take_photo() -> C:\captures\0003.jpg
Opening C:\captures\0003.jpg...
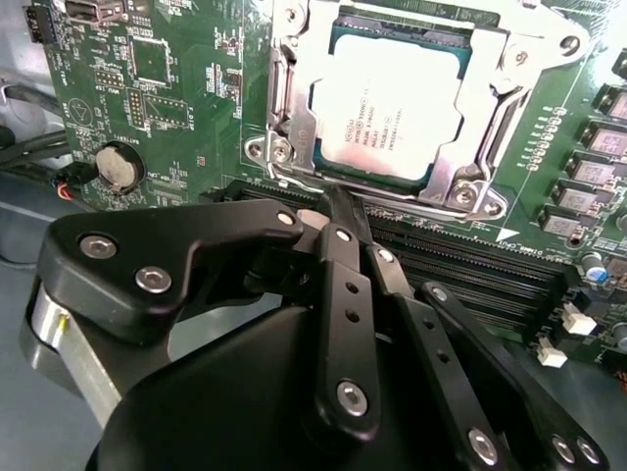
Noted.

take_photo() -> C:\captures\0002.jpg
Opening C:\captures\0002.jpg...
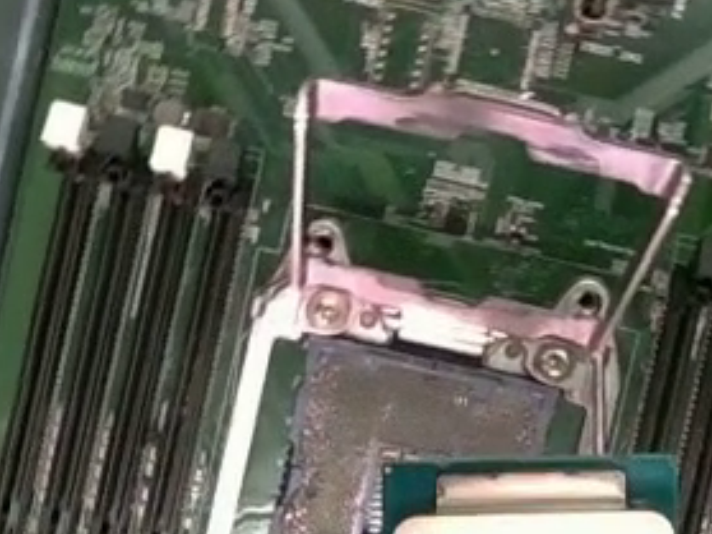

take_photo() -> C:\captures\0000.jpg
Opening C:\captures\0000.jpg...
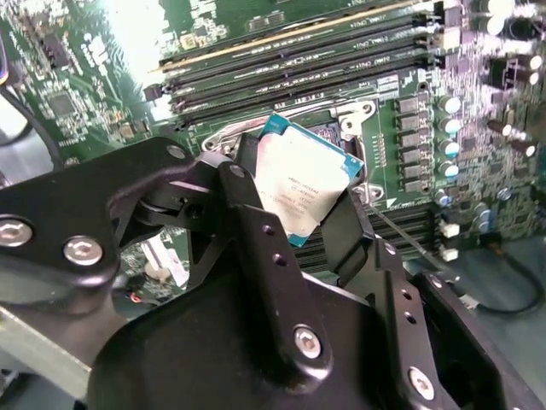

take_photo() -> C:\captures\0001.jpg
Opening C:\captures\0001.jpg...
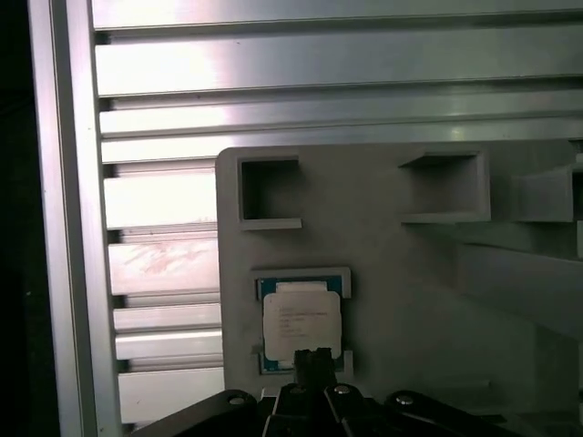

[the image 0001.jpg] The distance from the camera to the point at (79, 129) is 22 cm.
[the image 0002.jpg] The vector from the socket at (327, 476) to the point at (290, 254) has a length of 5 cm.
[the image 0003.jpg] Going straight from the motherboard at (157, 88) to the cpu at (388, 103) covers 9 cm.
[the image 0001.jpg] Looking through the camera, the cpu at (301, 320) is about 20 cm away.
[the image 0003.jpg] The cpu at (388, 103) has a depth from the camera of 13 cm.
